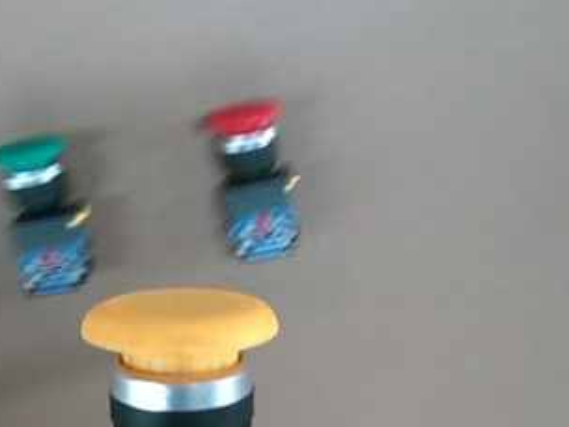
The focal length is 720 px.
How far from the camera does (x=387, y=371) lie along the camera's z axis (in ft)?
1.459

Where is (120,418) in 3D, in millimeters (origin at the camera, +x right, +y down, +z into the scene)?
(-33, 41, 140)

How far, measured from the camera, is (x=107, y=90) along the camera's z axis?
1.253ft

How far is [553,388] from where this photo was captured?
46.3 cm

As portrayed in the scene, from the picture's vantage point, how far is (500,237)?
0.433 meters

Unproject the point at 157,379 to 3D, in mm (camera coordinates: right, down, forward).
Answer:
(-25, 32, 137)

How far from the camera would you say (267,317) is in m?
0.149

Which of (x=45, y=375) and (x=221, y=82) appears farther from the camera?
(x=45, y=375)

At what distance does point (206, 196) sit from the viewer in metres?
0.403

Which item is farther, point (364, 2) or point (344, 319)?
point (344, 319)

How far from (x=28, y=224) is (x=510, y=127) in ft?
0.874

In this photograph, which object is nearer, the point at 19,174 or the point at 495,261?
the point at 19,174

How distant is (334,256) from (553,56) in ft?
0.520

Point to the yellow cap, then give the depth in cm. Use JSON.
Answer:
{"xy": [181, 323], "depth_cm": 14.2}

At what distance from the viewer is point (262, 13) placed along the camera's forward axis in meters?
0.384

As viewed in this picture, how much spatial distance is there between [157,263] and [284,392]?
11.3 centimetres

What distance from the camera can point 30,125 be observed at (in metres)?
0.380

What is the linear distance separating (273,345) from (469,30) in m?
0.205
